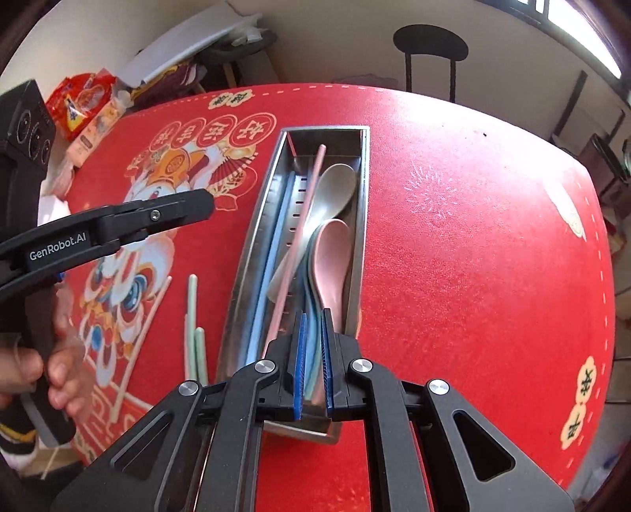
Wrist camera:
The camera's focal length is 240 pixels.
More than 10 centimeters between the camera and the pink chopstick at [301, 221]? Yep.
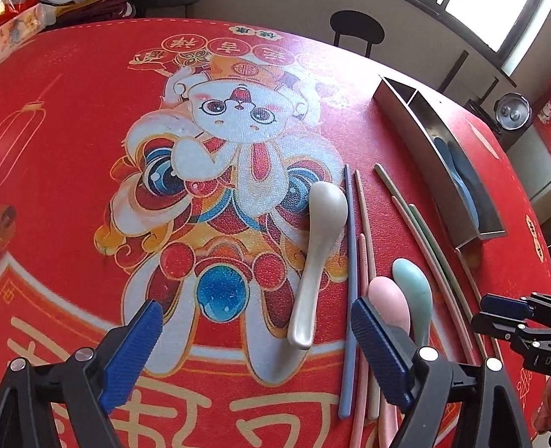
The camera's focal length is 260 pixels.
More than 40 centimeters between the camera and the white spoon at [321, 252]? Nope.
